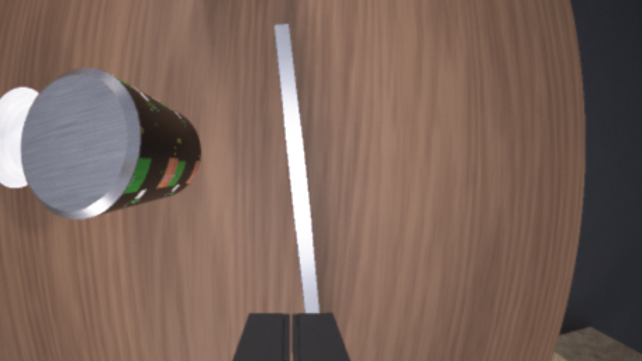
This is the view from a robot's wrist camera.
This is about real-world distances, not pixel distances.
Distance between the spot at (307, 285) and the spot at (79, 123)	17 cm
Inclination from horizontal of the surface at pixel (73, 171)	0 degrees
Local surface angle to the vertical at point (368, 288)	90 degrees
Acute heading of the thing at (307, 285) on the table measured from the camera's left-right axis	84 degrees
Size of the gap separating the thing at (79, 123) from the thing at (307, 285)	6 cm
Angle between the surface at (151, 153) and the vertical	0 degrees
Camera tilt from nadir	7 degrees
